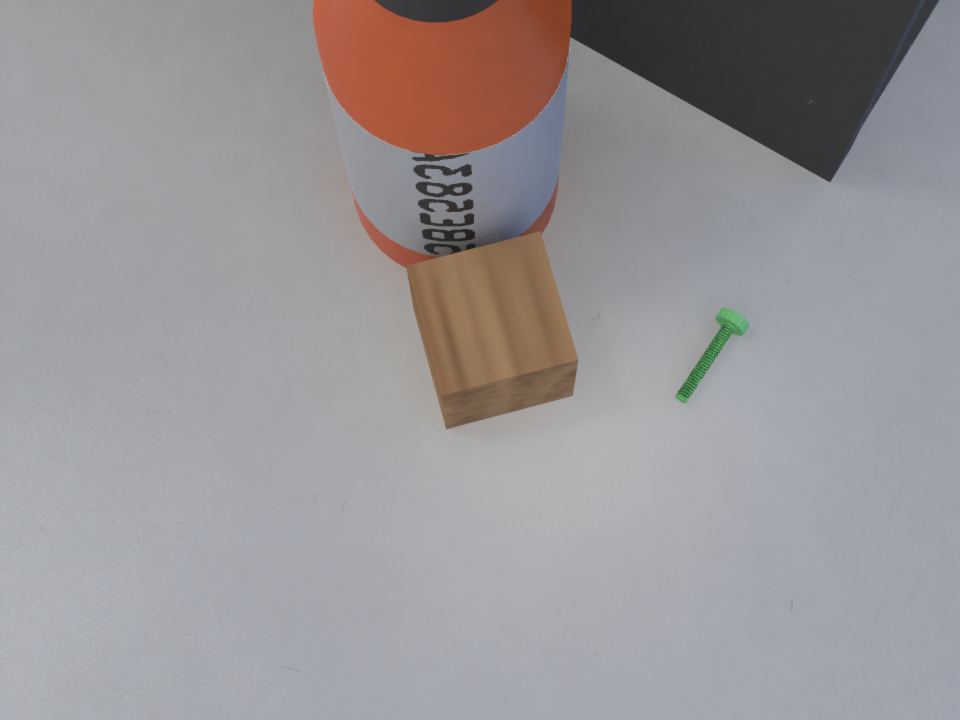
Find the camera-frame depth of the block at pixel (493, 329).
34.1 centimetres

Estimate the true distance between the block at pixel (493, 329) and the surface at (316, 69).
8.8 centimetres

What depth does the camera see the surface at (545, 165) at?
33.8 centimetres

